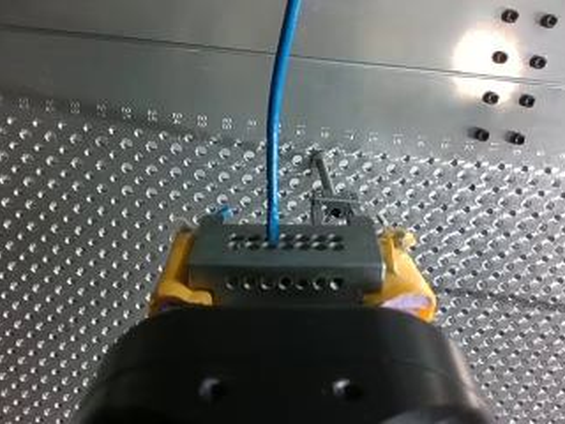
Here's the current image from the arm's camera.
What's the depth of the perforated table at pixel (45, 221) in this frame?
49.4 centimeters

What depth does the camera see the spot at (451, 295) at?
51.6 centimeters

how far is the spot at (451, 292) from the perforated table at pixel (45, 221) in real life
38.9 centimeters

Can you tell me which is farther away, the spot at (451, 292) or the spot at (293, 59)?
the spot at (451, 292)

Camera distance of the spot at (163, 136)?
46.4 centimeters

